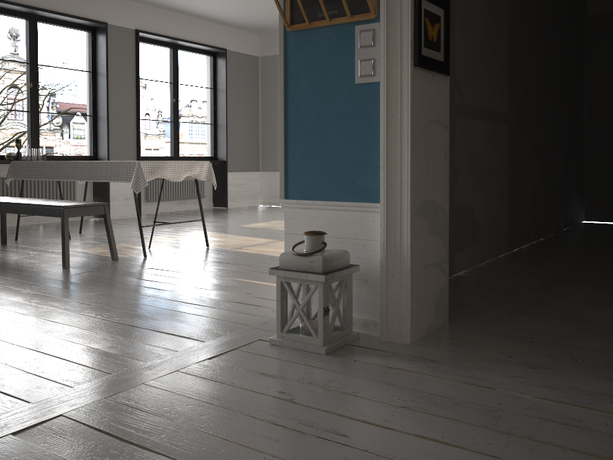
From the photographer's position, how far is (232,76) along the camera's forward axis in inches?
395

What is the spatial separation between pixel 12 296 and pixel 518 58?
4312 millimetres

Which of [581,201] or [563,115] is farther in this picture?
[581,201]

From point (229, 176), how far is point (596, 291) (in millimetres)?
7299

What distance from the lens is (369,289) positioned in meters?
2.75

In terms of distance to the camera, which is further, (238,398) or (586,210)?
(586,210)

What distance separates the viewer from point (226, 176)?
1006cm

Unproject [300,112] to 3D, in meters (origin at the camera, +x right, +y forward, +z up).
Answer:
(-0.03, 2.88, 0.56)

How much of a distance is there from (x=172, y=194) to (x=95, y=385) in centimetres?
742

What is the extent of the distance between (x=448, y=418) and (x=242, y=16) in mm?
8314

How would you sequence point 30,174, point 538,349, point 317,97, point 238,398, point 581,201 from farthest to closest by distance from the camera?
point 581,201
point 30,174
point 317,97
point 538,349
point 238,398

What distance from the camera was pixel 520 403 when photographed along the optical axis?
2.00 meters

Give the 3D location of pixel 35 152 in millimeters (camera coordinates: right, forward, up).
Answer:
(-3305, 7490, 955)

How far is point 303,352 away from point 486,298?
141cm

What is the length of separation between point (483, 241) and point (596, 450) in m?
3.05

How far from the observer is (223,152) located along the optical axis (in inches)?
395

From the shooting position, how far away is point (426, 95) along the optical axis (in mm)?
2637

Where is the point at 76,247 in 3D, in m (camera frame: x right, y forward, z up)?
(-2.09, 5.66, -0.15)

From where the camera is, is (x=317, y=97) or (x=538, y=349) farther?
(x=317, y=97)

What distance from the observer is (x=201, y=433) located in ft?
5.96

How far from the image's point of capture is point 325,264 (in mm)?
2522

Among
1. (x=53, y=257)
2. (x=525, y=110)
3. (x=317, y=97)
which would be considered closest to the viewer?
(x=317, y=97)

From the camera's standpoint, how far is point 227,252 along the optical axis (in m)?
5.29
